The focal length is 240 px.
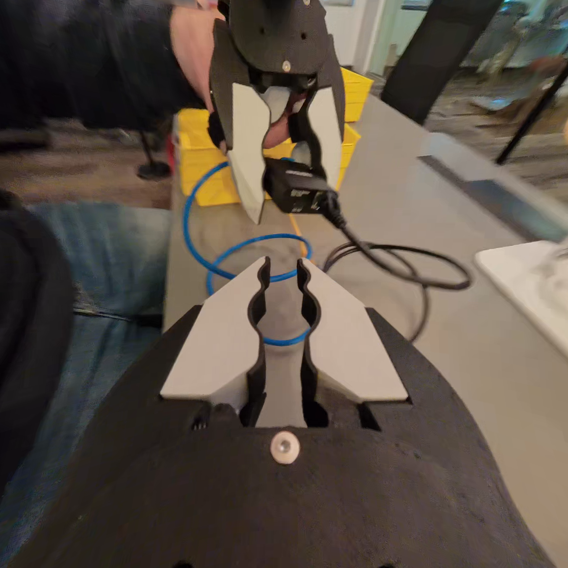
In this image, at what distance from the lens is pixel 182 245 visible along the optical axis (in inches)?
14.05

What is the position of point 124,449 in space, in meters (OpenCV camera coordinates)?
(-0.035, 0.036, 0.052)

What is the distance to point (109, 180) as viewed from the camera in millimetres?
1706

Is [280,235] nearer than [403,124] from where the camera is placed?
Yes

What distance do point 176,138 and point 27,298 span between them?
0.52 metres

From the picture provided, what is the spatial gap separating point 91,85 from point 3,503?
1.245ft

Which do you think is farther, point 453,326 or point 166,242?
point 166,242

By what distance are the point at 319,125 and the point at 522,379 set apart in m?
0.33

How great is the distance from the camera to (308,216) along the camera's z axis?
0.42 m

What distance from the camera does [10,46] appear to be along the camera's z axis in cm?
21.7

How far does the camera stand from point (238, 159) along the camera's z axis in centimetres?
17.2

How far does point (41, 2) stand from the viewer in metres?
0.20

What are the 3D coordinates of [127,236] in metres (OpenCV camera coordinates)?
(-0.245, -0.075, 0.374)

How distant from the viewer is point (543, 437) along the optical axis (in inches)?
8.90

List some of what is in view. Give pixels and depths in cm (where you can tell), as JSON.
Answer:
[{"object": "blue cord", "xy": [186, 218]}, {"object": "switch", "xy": [295, 190], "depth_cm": 17.1}, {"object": "white tray", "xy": [522, 282], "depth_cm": 34.4}, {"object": "black cord", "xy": [430, 270]}]

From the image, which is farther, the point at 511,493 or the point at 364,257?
the point at 364,257

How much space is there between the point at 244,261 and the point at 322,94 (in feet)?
0.70

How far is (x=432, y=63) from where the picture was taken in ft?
3.23
